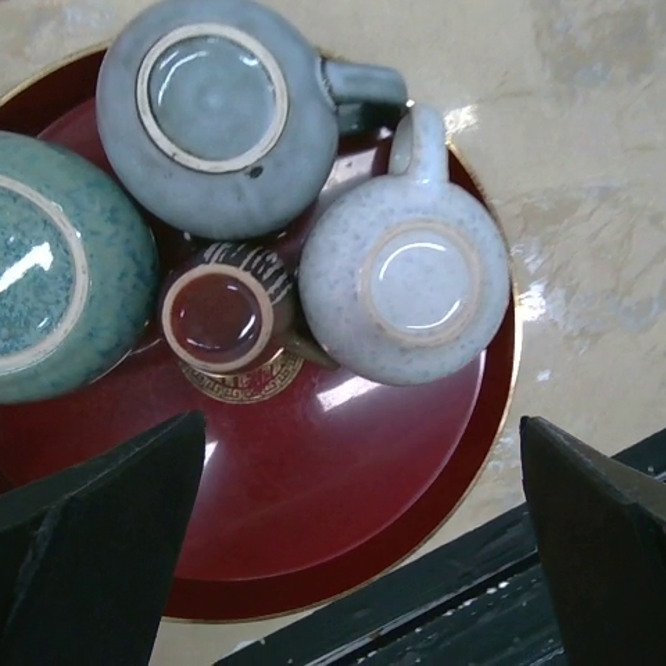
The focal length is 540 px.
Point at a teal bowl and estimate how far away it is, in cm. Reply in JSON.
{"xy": [50, 267], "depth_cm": 19.3}
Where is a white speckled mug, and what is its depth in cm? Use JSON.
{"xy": [404, 283], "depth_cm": 21.8}
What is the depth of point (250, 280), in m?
0.21
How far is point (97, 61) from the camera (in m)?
0.25
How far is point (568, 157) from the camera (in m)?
0.32
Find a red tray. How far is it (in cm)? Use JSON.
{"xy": [333, 471], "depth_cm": 31.3}
